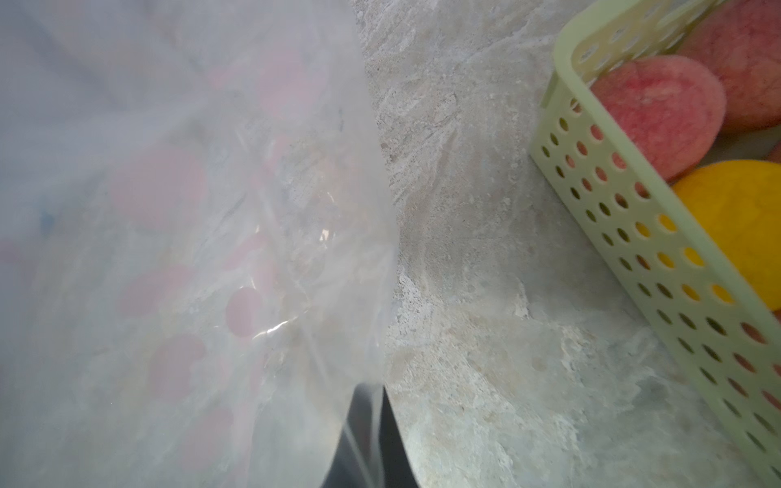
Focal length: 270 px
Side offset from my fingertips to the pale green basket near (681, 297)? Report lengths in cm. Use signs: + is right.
14.1
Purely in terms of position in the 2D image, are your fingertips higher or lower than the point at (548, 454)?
higher
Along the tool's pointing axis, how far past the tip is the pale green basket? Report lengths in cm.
4.1
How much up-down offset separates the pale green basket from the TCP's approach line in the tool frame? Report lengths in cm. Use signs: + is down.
-1.1
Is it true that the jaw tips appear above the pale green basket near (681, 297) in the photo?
no
